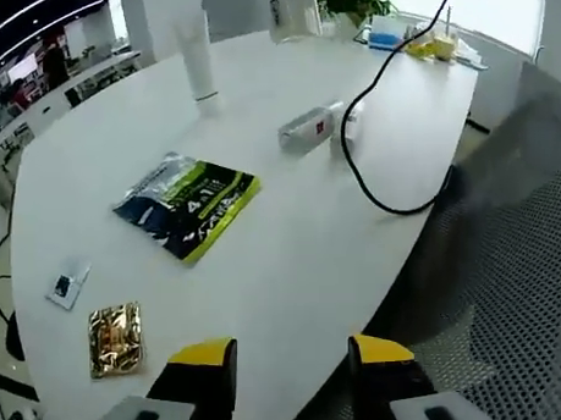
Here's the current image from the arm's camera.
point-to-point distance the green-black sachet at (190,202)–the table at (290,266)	129 millimeters.
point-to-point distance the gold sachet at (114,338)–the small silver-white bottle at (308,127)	306 millimeters.
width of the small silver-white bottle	43 millimeters.
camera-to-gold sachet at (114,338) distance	162 millimeters.
